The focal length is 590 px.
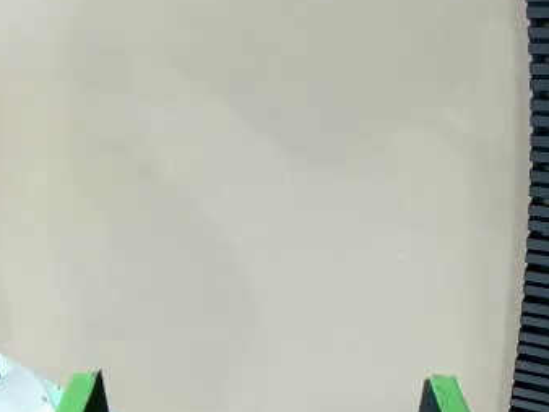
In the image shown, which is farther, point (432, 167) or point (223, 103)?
point (223, 103)

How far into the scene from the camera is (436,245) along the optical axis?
30.4 cm

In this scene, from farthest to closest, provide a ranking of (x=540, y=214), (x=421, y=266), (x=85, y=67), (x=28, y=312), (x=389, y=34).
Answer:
(x=28, y=312) → (x=85, y=67) → (x=421, y=266) → (x=389, y=34) → (x=540, y=214)

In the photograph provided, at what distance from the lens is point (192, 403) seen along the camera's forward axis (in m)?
0.46

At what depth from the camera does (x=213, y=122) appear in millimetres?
373

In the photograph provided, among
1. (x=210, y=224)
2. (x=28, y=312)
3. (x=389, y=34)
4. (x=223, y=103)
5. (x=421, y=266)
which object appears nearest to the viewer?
(x=389, y=34)

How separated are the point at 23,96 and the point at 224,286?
27.0 centimetres

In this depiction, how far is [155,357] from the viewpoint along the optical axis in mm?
475

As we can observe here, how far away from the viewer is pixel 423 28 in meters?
0.28

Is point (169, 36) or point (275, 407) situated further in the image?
point (275, 407)

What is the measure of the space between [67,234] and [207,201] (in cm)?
18.4

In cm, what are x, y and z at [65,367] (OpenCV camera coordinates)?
(-22.2, 17.2, 57.4)

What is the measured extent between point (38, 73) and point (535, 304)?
1.417ft

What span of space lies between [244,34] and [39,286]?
1.201 feet

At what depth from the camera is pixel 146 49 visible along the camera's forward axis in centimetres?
39.2

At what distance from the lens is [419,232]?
1.012 feet

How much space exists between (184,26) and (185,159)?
0.09 metres

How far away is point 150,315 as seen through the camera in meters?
0.46

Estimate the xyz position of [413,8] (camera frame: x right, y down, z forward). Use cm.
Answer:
(7.1, -10.0, 27.8)

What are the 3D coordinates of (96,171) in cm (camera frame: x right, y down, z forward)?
(-14.5, -2.9, 45.8)

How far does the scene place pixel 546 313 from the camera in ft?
0.83

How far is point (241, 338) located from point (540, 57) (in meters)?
0.28

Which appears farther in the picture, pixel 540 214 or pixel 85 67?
pixel 85 67
